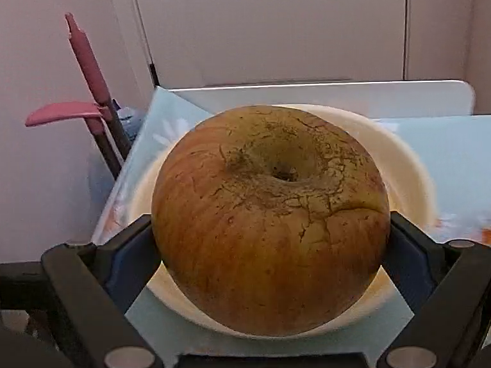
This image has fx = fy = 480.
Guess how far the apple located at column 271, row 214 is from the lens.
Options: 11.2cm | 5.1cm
11.2cm

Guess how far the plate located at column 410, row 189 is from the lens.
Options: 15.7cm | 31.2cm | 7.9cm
31.2cm

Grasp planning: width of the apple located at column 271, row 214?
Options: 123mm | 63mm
63mm

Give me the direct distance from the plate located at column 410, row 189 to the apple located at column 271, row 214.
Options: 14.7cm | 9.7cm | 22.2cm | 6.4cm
22.2cm

